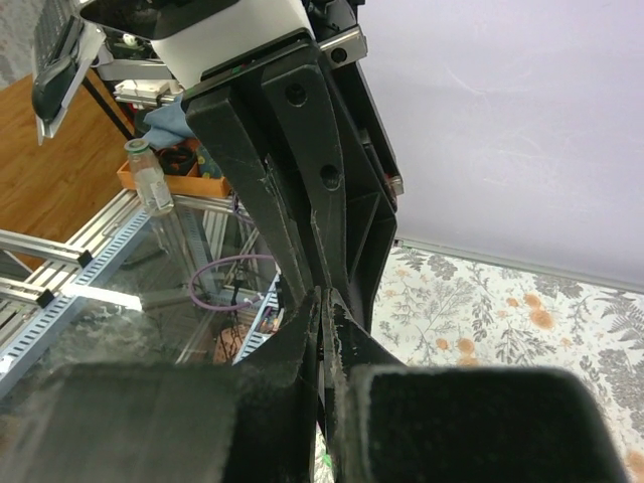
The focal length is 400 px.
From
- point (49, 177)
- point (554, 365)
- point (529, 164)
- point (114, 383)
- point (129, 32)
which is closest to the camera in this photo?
point (114, 383)

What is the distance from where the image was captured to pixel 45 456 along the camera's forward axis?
0.03 metres

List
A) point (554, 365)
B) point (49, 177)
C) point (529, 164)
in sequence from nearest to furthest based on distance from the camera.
point (554, 365)
point (529, 164)
point (49, 177)

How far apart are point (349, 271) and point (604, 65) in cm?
63.0

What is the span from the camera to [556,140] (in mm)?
663

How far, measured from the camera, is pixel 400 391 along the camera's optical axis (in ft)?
0.11

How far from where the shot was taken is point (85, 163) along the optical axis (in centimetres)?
208.9

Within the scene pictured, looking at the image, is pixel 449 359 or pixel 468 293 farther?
pixel 468 293

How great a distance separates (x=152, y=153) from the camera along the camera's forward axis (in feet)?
2.68

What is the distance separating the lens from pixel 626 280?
0.81 m

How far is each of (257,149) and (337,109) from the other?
35mm

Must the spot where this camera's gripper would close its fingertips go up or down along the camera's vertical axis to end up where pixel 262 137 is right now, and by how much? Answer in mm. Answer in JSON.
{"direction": "up", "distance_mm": 62}

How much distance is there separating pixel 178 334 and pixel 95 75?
130.6cm

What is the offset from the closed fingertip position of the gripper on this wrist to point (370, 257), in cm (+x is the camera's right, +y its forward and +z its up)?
(2.3, 4.6, 1.3)

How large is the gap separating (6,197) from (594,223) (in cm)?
213.9

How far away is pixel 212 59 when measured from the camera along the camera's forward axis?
0.15 meters

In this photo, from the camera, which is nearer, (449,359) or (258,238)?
(449,359)

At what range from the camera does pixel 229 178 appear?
0.16 meters

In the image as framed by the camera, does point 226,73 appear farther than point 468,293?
No

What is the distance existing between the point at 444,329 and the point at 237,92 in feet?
2.03

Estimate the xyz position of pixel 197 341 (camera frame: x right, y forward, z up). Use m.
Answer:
(-0.217, 0.667, -0.162)

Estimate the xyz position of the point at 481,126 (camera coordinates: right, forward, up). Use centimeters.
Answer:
(27.2, 68.3, 20.9)

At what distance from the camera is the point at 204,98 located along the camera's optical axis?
14.8cm

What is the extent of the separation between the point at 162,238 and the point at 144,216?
8.8 centimetres

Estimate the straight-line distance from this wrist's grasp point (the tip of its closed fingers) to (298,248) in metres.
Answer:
0.03

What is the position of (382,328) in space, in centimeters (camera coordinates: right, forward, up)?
(9.9, 68.2, -14.3)

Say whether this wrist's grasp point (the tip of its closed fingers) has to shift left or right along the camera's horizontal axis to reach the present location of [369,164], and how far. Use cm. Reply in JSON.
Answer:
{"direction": "right", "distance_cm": 2.0}
